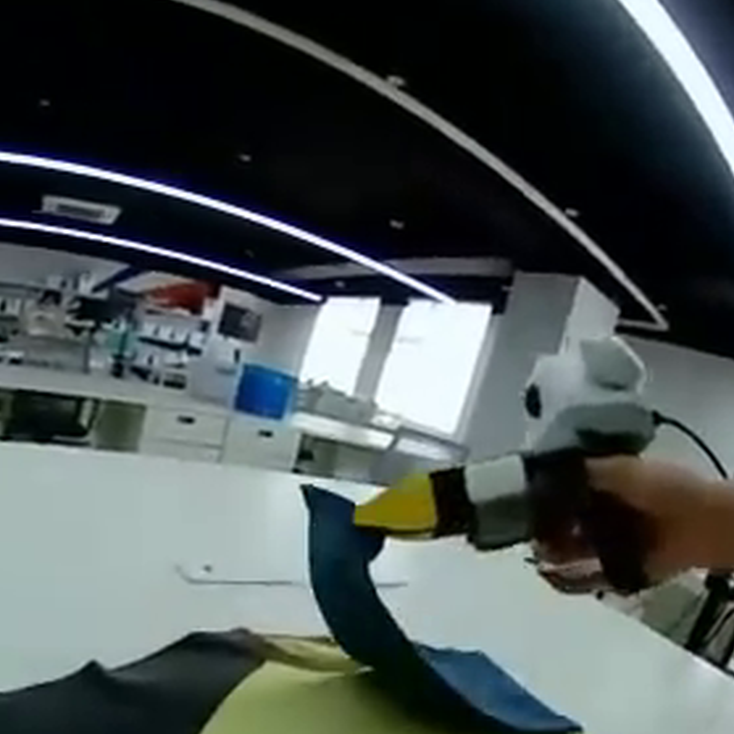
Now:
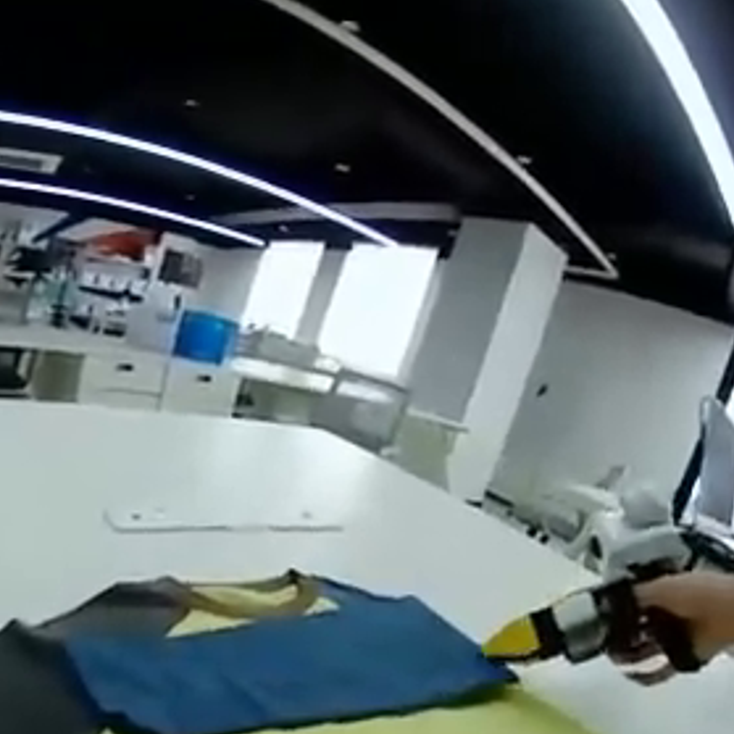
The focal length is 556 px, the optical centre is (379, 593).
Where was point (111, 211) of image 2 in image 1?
[169, 264]
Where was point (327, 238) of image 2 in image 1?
[383, 293]
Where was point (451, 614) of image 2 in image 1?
[514, 669]
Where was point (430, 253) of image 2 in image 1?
[484, 309]
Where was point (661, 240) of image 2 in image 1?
[708, 291]
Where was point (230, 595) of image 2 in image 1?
[302, 648]
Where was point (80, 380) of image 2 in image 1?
[141, 430]
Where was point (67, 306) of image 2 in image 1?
[127, 356]
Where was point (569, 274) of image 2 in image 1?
[621, 327]
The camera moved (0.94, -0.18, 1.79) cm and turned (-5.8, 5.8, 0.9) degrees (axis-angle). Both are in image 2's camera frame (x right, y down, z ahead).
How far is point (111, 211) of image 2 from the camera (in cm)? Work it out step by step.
In image 1: (169, 264)
Lens distortion: too large to triangulate
Estimated depth ≈ 499.6 cm
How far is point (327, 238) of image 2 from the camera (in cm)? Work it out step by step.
In image 1: (383, 293)
Lens distortion: too large to triangulate
Estimated depth ≈ 567.1 cm
